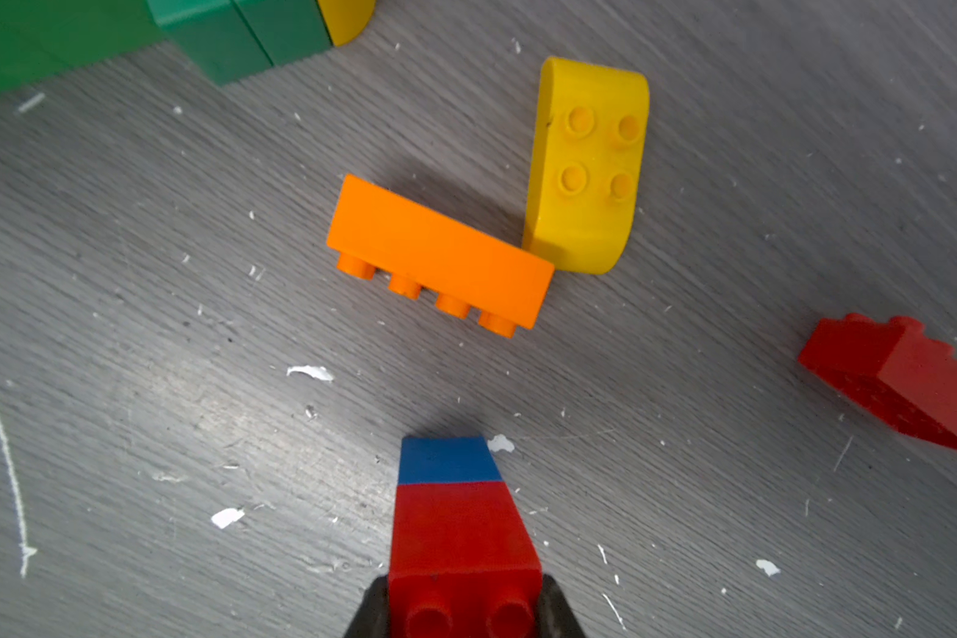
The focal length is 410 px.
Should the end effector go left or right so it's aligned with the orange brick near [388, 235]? left
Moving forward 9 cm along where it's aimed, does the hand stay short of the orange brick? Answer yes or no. no
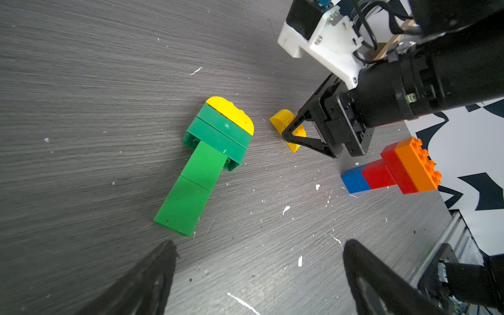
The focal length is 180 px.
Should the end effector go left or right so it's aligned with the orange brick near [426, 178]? right
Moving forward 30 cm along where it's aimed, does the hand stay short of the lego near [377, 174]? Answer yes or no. no
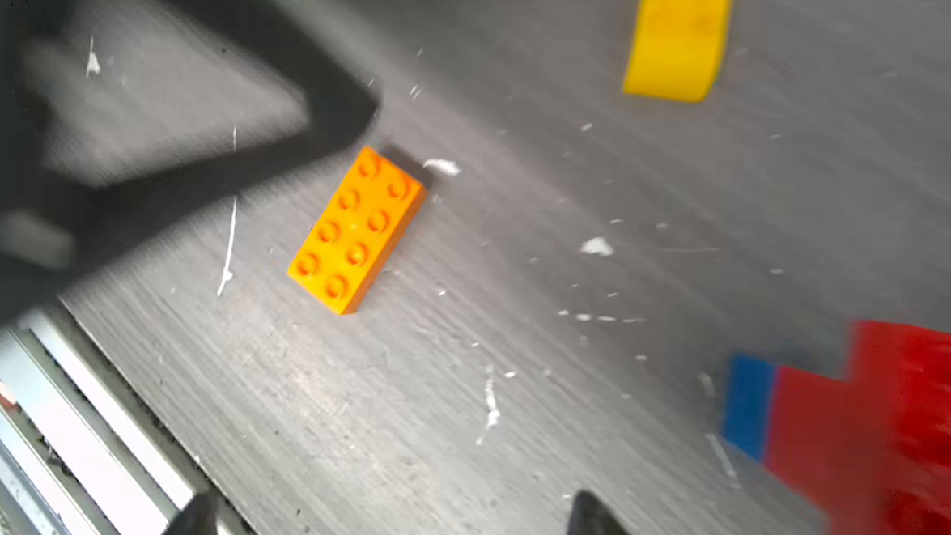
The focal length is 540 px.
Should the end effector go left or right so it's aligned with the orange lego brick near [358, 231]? left
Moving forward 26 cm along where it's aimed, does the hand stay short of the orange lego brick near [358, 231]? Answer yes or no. no
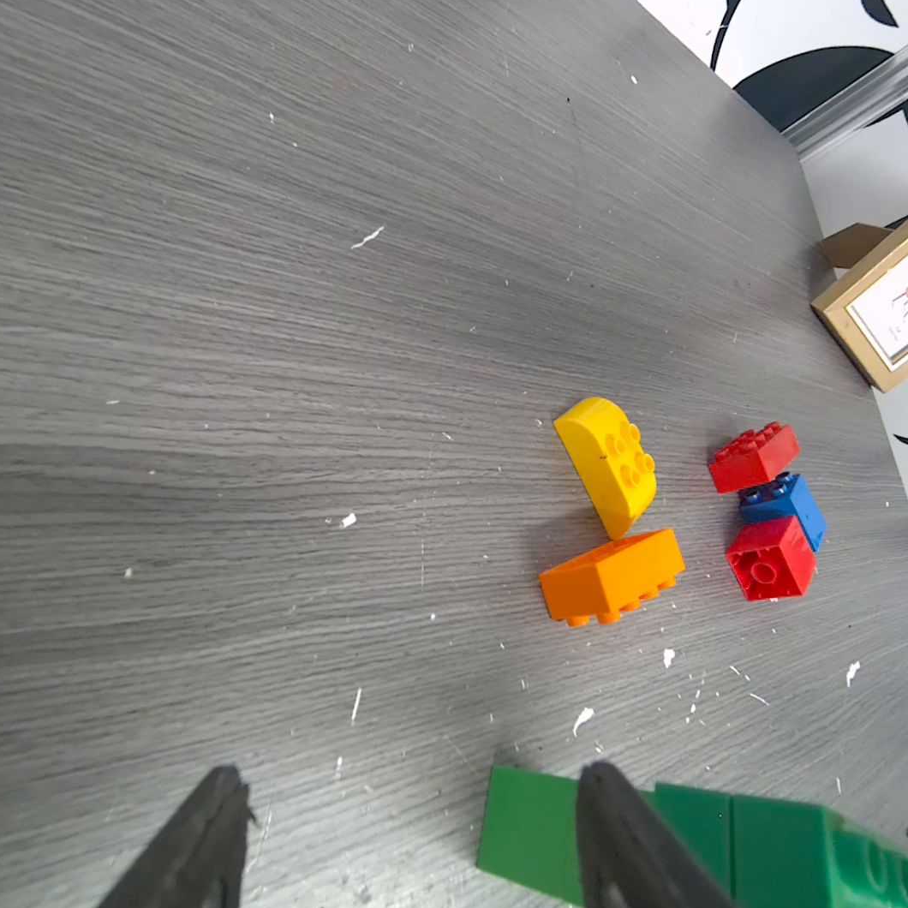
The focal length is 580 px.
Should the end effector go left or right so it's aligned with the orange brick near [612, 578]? right
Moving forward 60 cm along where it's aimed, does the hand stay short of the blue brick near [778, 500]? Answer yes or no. no
